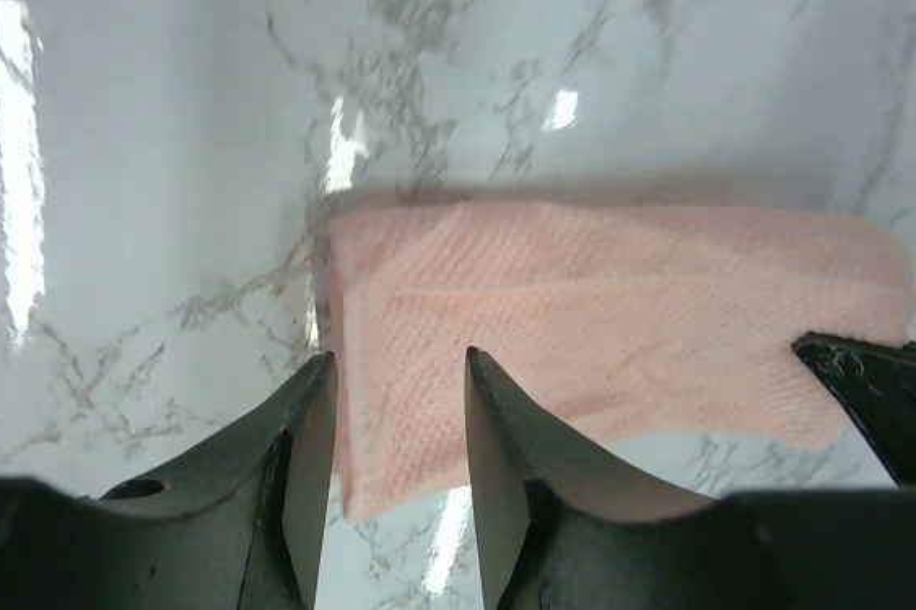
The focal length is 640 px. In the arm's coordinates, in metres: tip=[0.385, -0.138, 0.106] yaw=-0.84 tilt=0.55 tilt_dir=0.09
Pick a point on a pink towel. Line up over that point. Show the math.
Pink towel: at (649, 318)
Spot straight below the gripper: (308, 229)
Error right in the image ~ 0.145 m
Error up in the image ~ -0.053 m
Image right, in the arm's axes = (cos(yaw), sin(yaw)) = (cos(-0.84), sin(-0.84)) = (0.667, -0.745)
Image up, in the arm's axes = (-sin(yaw), cos(yaw)) = (0.745, 0.667)
Move = error right * image right + error up * image up = 0.145 * (0.667, -0.745) + (-0.053) * (0.745, 0.667) = (0.057, -0.143) m
New position = tip + move = (0.385, -0.138) + (0.057, -0.143) = (0.442, -0.281) m
Distance to move = sqrt(0.057**2 + (-0.143)**2) = 0.154 m
Lined up to begin with (within 0.02 m)? 0.154 >= 0.02, so no
